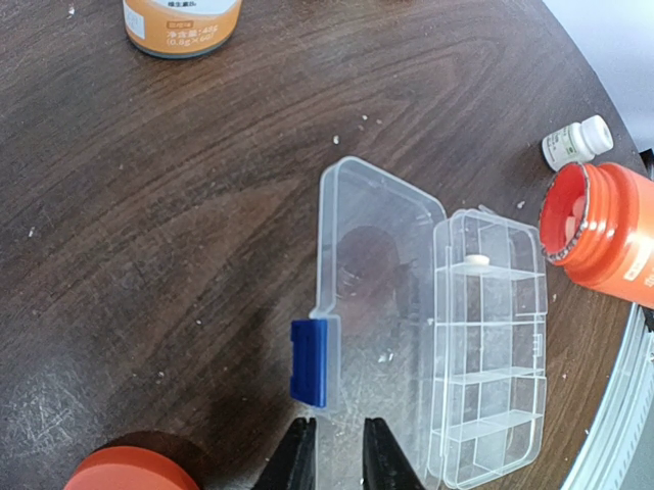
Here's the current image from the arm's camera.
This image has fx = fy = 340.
Which object is closer to the gripper's fingertips, the small white bottle near <587, 140> or the orange cap near <126, 469>? orange cap
Take the orange cap near <126, 469> as the reference point: in the frame, is the blue latch near <308, 332> up or down from it? up
The small white bottle near <587, 140> is the destination. Which way should the blue latch near <308, 332> be pushed: left or right? right
would the small white bottle near <587, 140> travel farther from the camera or closer to it on its way to the blue latch near <308, 332>? closer
